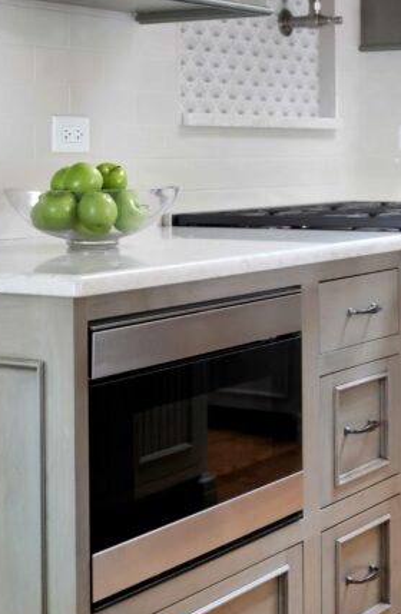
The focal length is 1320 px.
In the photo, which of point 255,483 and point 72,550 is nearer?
point 72,550

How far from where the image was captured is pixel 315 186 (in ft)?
11.8

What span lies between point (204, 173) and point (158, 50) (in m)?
0.34

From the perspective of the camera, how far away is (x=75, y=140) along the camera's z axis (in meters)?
2.76

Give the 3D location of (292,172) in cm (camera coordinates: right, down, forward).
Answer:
(25, -36, 349)

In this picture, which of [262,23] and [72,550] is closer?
[72,550]

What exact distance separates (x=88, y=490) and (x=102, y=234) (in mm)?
564

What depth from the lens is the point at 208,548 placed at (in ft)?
7.13

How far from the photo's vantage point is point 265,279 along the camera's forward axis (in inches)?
89.5

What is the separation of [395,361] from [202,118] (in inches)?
31.4

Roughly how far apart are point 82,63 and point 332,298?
760 mm

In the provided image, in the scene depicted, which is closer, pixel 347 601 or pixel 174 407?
pixel 174 407

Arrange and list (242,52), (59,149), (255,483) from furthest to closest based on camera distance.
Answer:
(242,52), (59,149), (255,483)

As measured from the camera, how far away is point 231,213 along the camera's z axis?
303 centimetres

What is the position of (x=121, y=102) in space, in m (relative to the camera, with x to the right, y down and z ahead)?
(-0.18, -0.45, 2.89)

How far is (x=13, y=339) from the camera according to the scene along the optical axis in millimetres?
1917

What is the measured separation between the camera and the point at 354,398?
8.53ft

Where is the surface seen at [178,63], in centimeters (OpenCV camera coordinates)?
(-5, -57, 305)

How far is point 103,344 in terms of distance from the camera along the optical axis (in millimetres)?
1902

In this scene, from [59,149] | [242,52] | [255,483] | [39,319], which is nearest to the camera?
[39,319]

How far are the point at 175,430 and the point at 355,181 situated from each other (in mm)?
1840

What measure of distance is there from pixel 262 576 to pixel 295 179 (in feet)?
4.71

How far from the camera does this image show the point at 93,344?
1885 millimetres
